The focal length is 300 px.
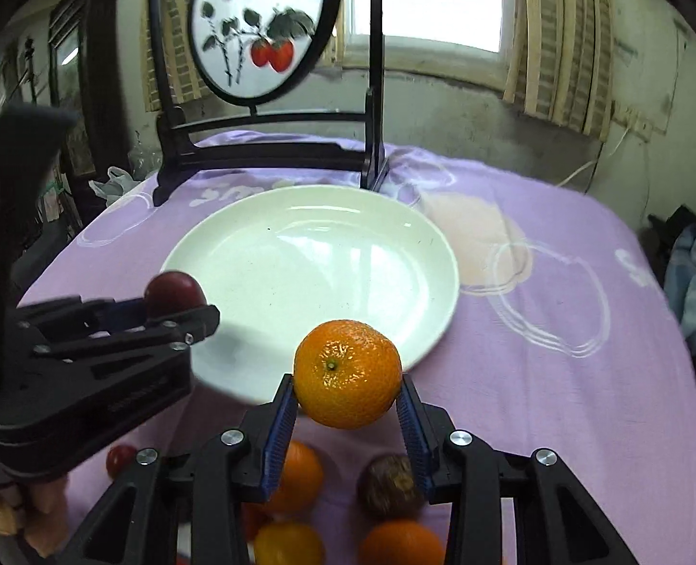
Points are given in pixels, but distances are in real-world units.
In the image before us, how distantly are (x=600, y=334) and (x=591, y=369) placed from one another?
47 millimetres

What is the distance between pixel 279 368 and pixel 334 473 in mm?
81

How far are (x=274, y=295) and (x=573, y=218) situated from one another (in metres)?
0.41

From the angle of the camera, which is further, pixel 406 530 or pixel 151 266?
pixel 151 266

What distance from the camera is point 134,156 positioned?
1.11m

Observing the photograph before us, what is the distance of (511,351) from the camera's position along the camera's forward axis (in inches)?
7.95

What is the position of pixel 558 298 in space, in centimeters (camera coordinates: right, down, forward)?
(20.2, 1.1, 23.2)

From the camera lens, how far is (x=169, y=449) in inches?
5.90

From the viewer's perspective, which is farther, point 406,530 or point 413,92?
point 413,92

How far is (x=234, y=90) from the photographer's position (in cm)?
34.0

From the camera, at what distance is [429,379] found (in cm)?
19.3

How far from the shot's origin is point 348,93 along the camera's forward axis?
841 mm

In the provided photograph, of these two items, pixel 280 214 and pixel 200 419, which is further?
pixel 280 214

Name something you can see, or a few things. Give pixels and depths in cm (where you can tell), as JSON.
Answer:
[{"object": "orange mandarin", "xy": [347, 373], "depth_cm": 9.6}, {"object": "plum", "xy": [176, 292], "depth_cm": 15.3}, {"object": "yellow fruit", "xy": [289, 552], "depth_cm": 9.2}, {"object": "purple cloth", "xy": [563, 388], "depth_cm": 17.2}, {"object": "round painted panel", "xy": [260, 38]}, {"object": "brown fruit", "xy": [390, 485], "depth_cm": 12.8}]

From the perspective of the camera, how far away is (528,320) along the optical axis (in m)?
0.22

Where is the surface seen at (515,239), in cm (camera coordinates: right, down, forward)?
(18.5, -5.0, 28.9)

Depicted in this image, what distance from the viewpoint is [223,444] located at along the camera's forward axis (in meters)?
0.07

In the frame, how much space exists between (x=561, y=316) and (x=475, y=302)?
0.287ft
